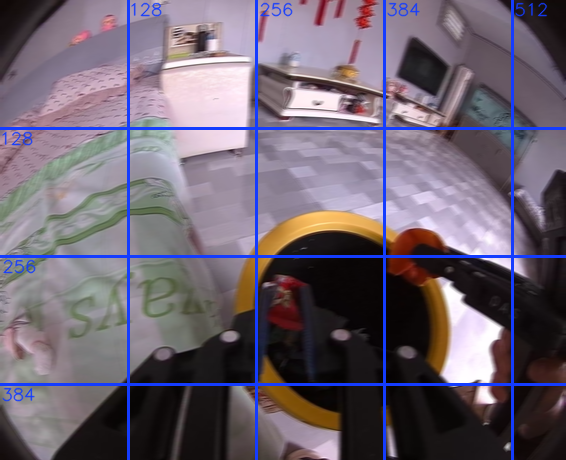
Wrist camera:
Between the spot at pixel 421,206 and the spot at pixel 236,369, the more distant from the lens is the spot at pixel 421,206.
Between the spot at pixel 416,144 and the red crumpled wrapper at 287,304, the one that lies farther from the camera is the spot at pixel 416,144.
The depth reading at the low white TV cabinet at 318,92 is 156.7cm.
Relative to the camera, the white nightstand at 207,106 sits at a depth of 89.9cm.
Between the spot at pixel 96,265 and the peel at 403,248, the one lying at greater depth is the spot at pixel 96,265.
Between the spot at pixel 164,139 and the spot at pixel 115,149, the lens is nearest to the spot at pixel 115,149.
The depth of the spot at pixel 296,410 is 13.9cm.
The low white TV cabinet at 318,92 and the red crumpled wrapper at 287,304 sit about 199.7cm from each other.
